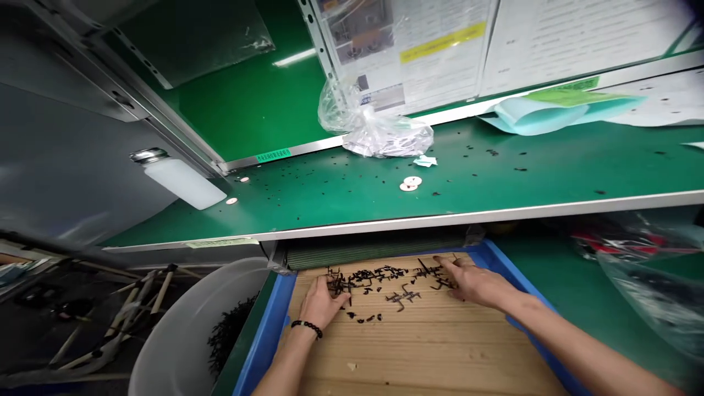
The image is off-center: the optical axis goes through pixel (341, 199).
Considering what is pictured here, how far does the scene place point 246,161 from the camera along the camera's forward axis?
1.448 feet

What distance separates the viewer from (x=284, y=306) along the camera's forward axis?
0.47 metres

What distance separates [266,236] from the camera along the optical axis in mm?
201

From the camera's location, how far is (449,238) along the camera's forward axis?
399 millimetres

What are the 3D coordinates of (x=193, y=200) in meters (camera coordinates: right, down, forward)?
(-0.243, 0.003, 0.288)

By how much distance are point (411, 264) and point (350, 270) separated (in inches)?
6.92

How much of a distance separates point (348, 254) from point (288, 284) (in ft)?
0.77

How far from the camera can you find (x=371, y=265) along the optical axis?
0.50 m

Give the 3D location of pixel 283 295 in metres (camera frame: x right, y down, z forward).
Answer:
(-0.158, 0.351, 0.481)

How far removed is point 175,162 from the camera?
0.869ft

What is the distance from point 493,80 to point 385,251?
1.489 ft

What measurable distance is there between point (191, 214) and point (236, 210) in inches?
4.11

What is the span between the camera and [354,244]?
41.7cm

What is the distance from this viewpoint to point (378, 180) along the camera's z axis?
23.0 cm

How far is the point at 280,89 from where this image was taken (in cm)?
47.7

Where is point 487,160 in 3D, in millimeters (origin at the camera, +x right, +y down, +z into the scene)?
(170, -59, 203)
